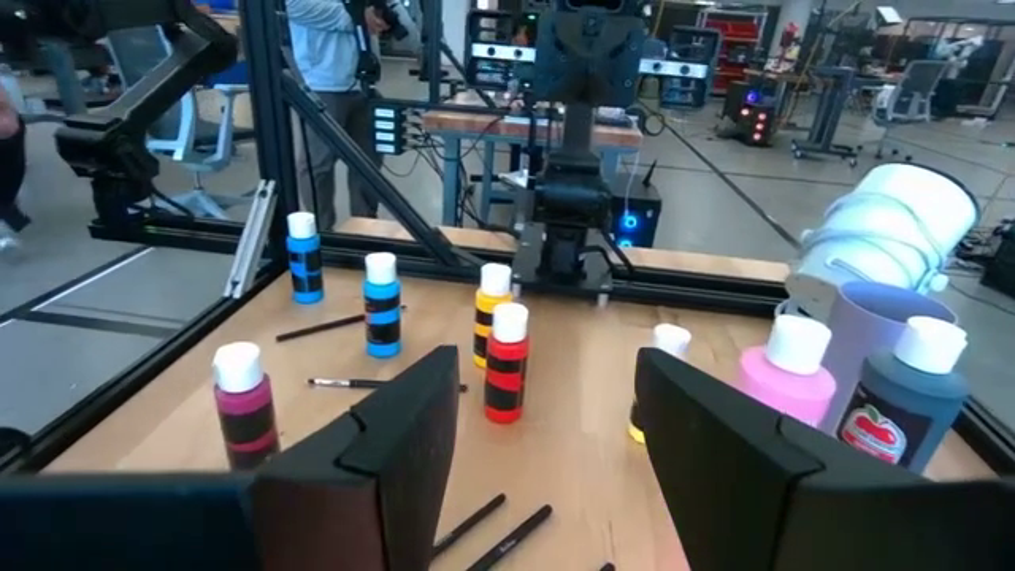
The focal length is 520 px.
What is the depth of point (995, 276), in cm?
289.3
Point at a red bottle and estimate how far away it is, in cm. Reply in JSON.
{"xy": [509, 335], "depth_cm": 39.7}
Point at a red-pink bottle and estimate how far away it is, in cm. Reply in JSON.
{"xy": [245, 405], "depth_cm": 32.7}
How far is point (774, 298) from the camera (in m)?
0.637
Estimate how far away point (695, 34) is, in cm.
36.6
